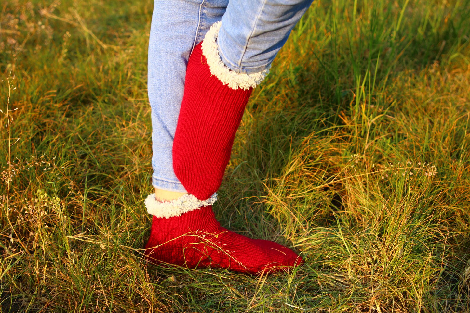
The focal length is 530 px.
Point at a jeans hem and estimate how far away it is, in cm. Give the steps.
Position in the image: (241, 67)
Endpoints: (219, 56), (267, 69)
Size in pixels = √((267 - 219)² + (69 - 56)²) = 50 px
Actual size ≈ 7.4 cm
Depth = focal length × actual size / size in pixels = 530 × 7.4 / 50 = 78.4 cm
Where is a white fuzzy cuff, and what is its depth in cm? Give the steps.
Position in the image: (176, 205)
Endpoints: (147, 207), (216, 199)
Size in pixels = √((216 - 147)² + (207 - 199)²) = 69 px
Actual size ≈ 12.3 cm
Depth = focal length × actual size / size in pixels = 530 × 12.3 / 69 = 94.5 cm
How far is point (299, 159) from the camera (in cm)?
114.9
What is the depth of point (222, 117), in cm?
83.5
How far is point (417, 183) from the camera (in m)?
1.039
